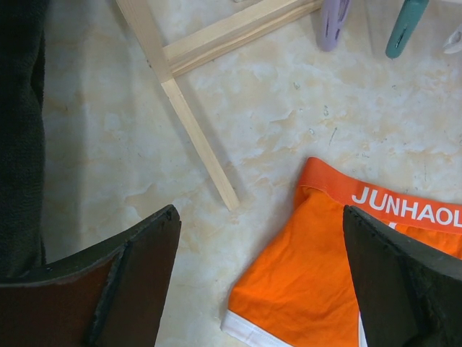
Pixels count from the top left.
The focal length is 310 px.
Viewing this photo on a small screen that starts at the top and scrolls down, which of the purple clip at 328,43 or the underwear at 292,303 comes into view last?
The underwear
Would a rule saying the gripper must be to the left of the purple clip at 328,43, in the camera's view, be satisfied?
Yes
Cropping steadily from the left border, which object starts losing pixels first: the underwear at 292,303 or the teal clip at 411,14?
The underwear
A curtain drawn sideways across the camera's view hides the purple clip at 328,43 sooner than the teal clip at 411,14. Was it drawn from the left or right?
Left
